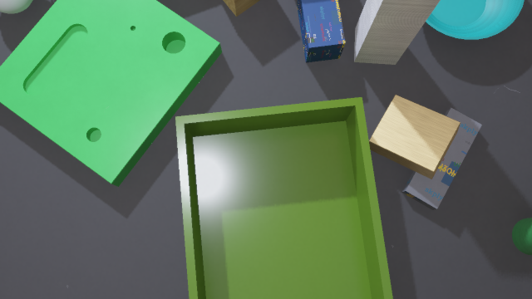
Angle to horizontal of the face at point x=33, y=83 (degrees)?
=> 0
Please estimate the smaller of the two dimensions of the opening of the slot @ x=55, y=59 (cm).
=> 2.6
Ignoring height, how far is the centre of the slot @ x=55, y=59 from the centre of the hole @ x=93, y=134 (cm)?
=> 10.3
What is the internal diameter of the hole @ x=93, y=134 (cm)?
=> 1.7
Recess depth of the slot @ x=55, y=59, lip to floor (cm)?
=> 0.6
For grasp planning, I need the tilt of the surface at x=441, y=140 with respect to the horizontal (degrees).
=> 16
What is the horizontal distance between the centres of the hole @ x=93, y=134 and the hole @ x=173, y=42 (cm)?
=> 13.9
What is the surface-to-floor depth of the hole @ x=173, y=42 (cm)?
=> 2.4
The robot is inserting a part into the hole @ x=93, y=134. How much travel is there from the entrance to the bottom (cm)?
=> 1.2
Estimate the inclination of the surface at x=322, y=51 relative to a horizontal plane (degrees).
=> 90
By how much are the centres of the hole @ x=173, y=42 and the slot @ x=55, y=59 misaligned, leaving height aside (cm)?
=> 13.7
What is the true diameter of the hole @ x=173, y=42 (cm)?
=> 2.7
